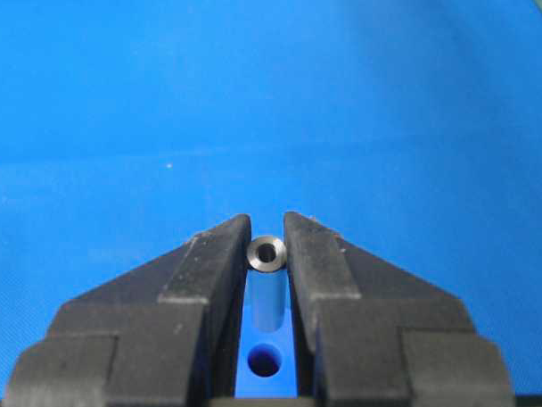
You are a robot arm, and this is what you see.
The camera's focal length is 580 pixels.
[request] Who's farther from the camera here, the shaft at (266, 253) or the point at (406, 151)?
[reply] point at (406, 151)
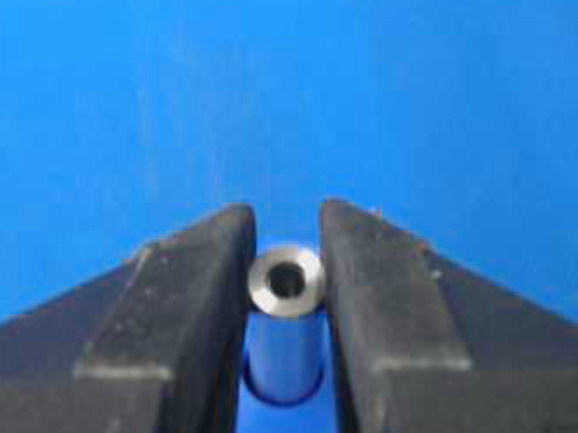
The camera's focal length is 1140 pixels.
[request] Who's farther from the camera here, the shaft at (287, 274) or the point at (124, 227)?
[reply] point at (124, 227)
